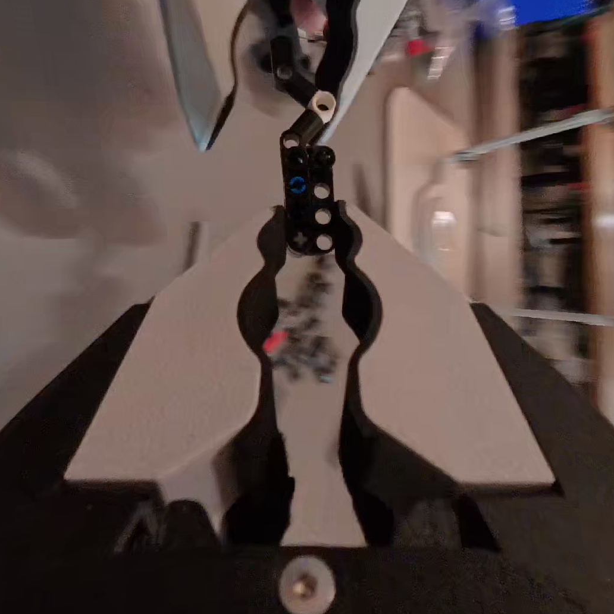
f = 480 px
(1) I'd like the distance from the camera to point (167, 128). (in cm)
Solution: 20.3
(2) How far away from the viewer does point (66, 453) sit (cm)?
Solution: 6.9
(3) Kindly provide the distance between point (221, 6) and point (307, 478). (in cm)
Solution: 24.5
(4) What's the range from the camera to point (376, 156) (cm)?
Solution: 34.7
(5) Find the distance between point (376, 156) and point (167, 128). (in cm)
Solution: 18.7
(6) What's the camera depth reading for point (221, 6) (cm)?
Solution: 11.8
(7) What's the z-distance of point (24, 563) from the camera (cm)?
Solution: 5.9
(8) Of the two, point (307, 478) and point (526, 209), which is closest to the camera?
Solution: point (307, 478)
